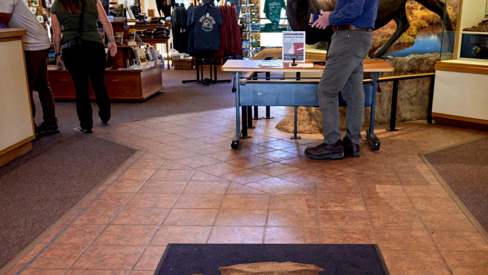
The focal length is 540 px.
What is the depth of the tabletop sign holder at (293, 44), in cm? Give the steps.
Opposite edges: (290, 30), (290, 61)
Physical size ~ 27.6 cm
Size in pixels = 61 - 30 = 31 px
Distance = focal length * physical size / size in pixels = 540 * 27.6 / 31 = 480.8 cm
